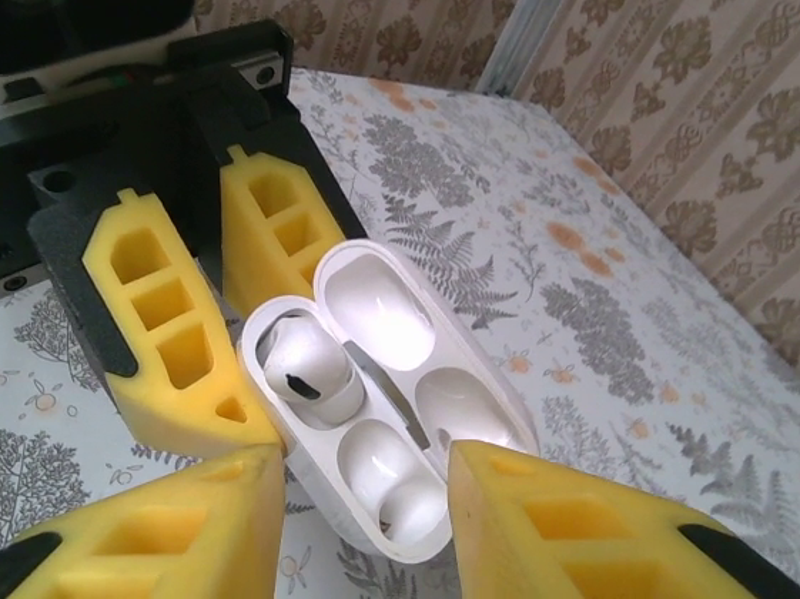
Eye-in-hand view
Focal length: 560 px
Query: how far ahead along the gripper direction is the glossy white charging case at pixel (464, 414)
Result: 17 millimeters.
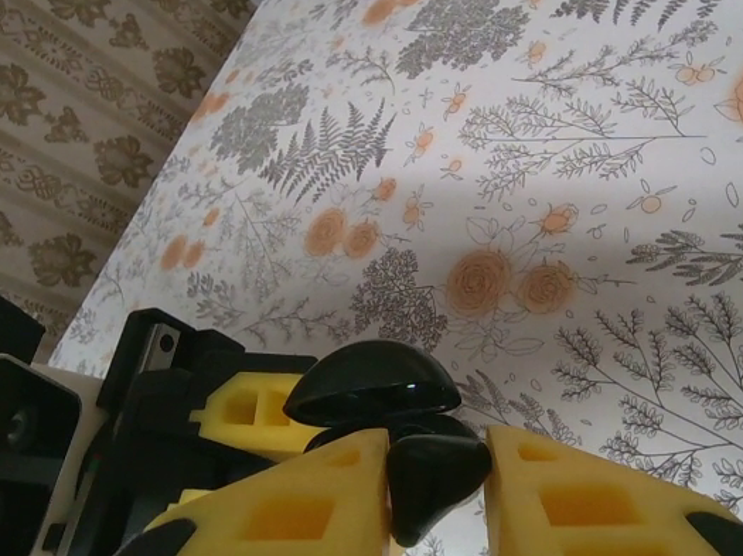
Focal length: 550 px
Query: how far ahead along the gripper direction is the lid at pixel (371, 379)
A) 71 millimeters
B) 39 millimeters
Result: B)
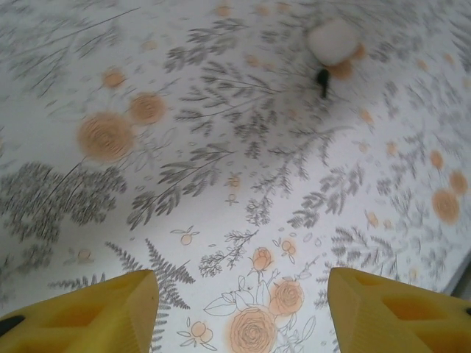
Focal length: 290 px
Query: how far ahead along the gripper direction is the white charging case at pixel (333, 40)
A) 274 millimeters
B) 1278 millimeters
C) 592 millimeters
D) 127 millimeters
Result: A)
